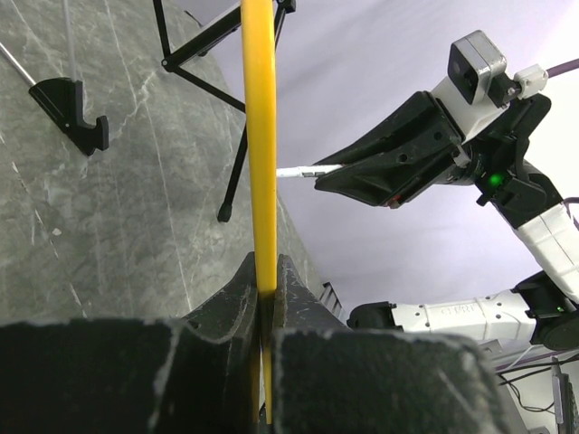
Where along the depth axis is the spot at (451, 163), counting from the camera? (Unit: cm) That's 31.2 centimetres.
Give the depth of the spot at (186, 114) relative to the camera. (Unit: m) It's 0.573 metres away.
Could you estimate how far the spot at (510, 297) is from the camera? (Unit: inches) Somewhere near 20.5 inches.
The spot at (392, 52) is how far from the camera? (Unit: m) That's 0.760 metres.
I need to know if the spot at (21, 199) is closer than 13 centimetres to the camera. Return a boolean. False
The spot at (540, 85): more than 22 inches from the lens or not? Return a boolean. False
